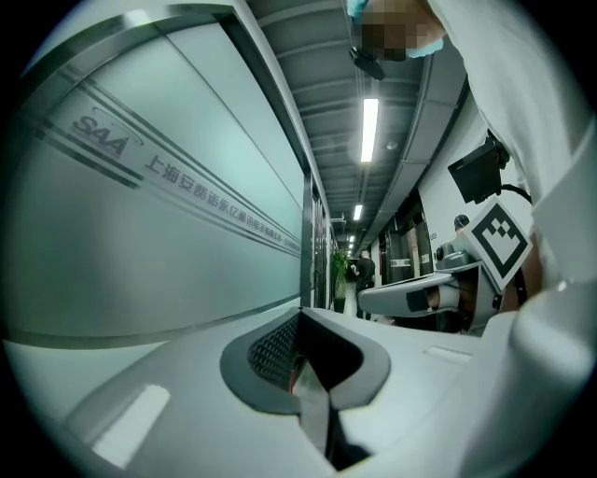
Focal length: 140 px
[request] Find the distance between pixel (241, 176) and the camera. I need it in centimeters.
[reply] Roughly 71.9 cm.
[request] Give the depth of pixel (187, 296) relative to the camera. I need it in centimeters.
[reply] Approximately 40.1 cm.
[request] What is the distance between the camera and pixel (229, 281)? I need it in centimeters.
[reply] I'd say 61.2 cm.
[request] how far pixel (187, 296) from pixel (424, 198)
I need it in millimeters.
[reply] ~4968 mm
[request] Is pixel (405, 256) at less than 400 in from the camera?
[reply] yes
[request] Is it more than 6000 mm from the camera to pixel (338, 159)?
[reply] no
